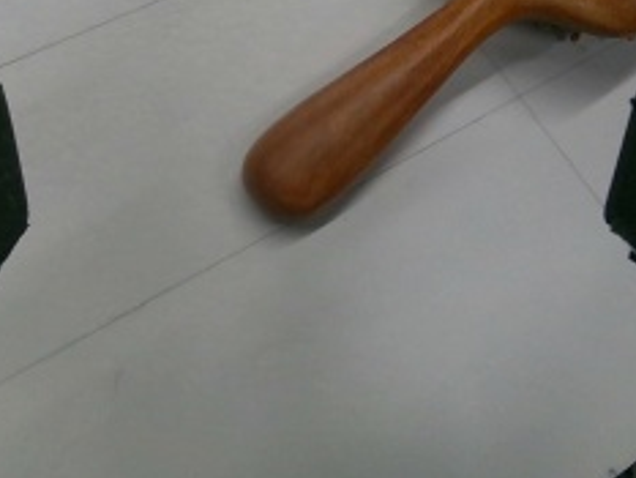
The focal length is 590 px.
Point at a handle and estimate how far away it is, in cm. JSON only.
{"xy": [328, 140], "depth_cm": 17.6}
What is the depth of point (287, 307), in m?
0.177
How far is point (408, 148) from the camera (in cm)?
19.8
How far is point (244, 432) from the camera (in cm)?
16.4
